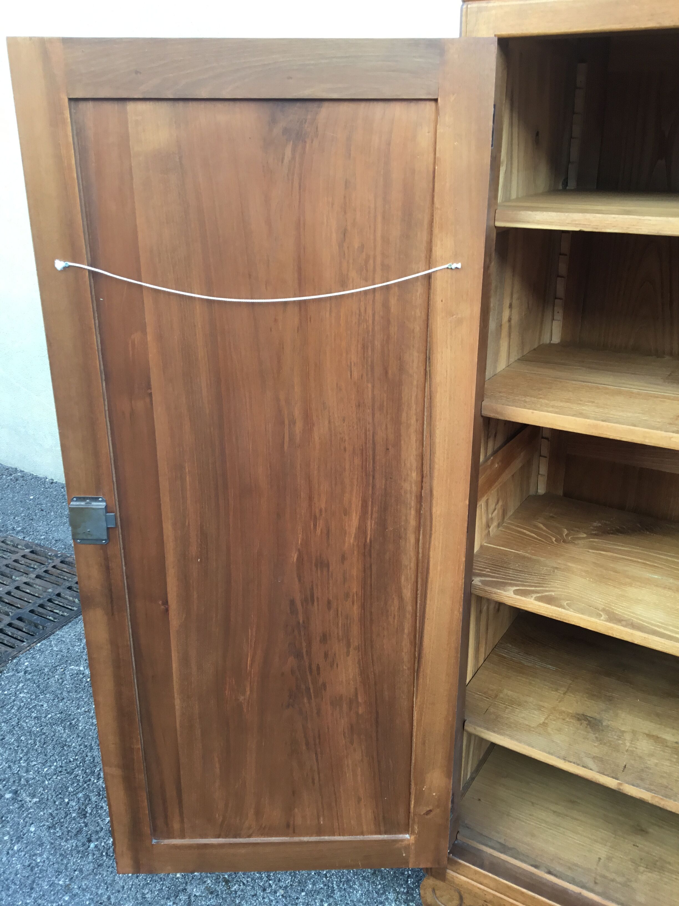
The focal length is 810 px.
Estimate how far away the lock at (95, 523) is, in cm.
116.8
